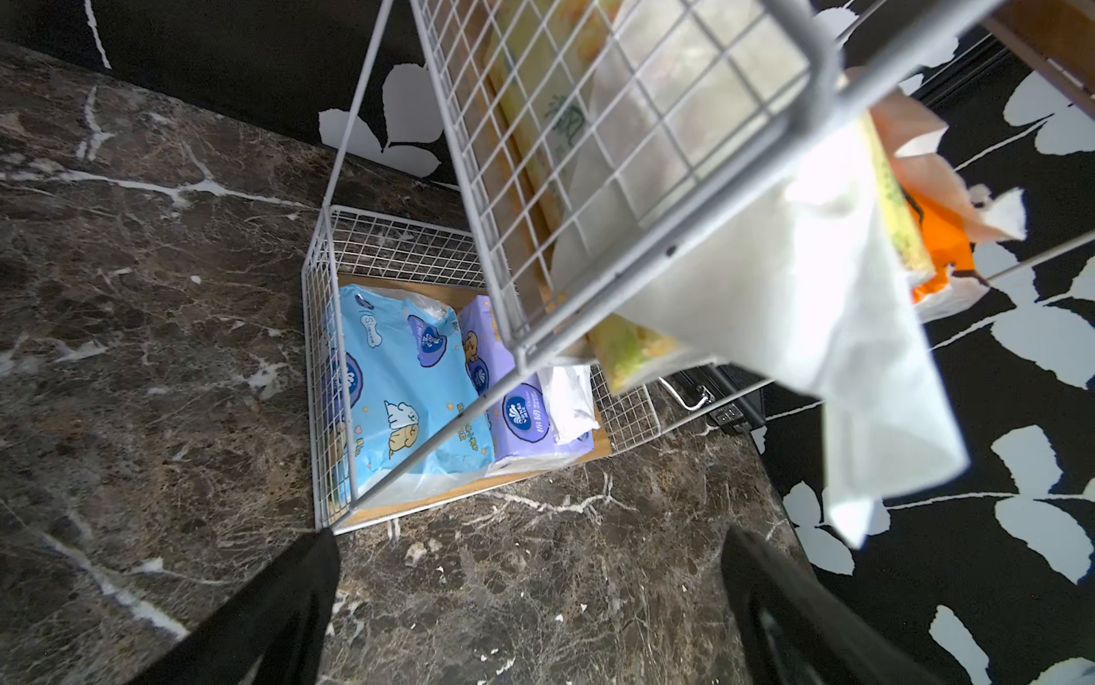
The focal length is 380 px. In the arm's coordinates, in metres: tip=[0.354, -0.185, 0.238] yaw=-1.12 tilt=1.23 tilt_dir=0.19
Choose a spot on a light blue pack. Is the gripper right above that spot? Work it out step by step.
Light blue pack: at (404, 378)
Going straight down, the gripper lands at: (326, 616)
Error right in the image ~ -0.004 m
Error up in the image ~ 0.124 m
Image right, in the arm's axes = (cos(yaw), sin(yaw)) = (cos(-1.12), sin(-1.12)) = (0.436, -0.900)
Image up, in the arm's axes = (-sin(yaw), cos(yaw)) = (0.900, 0.436)
Move = error right * image right + error up * image up = -0.004 * (0.436, -0.900) + 0.124 * (0.900, 0.436) = (0.110, 0.058) m
Target = tip + move = (0.354, -0.185) + (0.110, 0.058) = (0.464, -0.127) m
Distance to move = sqrt(0.110**2 + 0.058**2) = 0.124 m
Lined up (within 0.02 m)? 0.124 >= 0.02, so no
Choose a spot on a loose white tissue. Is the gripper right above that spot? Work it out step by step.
Loose white tissue: at (859, 331)
Going straight down, the gripper lands at: (326, 616)
Error right in the image ~ 0.006 m
Error up in the image ~ 0.018 m
Image right, in the arm's axes = (cos(yaw), sin(yaw)) = (cos(-1.12), sin(-1.12)) = (0.436, -0.900)
Image up, in the arm's axes = (-sin(yaw), cos(yaw)) = (0.900, 0.436)
Move = error right * image right + error up * image up = 0.006 * (0.436, -0.900) + 0.018 * (0.900, 0.436) = (0.019, 0.002) m
Target = tip + move = (0.354, -0.185) + (0.019, 0.002) = (0.373, -0.183) m
Distance to move = sqrt(0.019**2 + 0.002**2) = 0.019 m
Lined up (within 0.02 m)? 0.019 < 0.02, so yes
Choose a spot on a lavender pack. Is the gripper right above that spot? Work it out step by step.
Lavender pack: at (516, 410)
Going straight down, the gripper lands at: (326, 616)
Error right in the image ~ 0.080 m
Error up in the image ~ 0.122 m
Image right, in the arm's axes = (cos(yaw), sin(yaw)) = (cos(-1.12), sin(-1.12)) = (0.436, -0.900)
Image up, in the arm's axes = (-sin(yaw), cos(yaw)) = (0.900, 0.436)
Move = error right * image right + error up * image up = 0.080 * (0.436, -0.900) + 0.122 * (0.900, 0.436) = (0.145, -0.019) m
Target = tip + move = (0.354, -0.185) + (0.145, -0.019) = (0.499, -0.204) m
Distance to move = sqrt(0.145**2 + (-0.019)**2) = 0.146 m
Lined up (within 0.02 m)? 0.146 >= 0.02, so no
